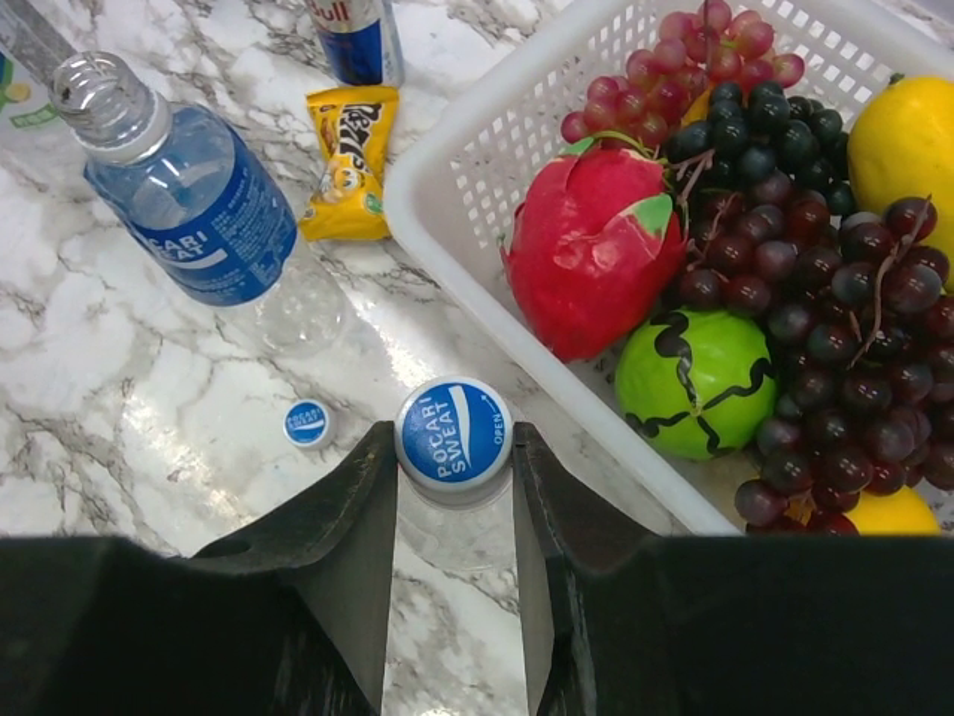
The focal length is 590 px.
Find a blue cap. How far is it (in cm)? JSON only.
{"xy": [455, 424], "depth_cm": 13.6}
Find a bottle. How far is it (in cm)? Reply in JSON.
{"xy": [173, 170], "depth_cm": 21.0}
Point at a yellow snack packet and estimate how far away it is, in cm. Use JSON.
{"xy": [352, 118], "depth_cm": 38.2}
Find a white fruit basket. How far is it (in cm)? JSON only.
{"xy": [455, 190], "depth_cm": 31.3}
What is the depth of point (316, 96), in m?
0.41
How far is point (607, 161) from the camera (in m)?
0.30
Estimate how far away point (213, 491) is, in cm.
35.4
